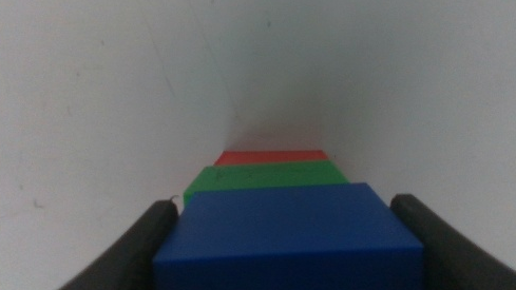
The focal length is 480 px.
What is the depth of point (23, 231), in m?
0.237
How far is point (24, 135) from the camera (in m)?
0.234
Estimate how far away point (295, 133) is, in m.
0.234
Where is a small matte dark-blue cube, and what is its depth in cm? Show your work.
Position in the image: (311, 243)
Edges: (163, 244), (419, 241)
Span in the image = sqrt((419 - 163)^2 + (244 - 241)^2) = 256 px
True span: about 5.3 cm
Depth = focal length * true span / span in the image = 480 * 5.3 / 256 = 9.9 cm
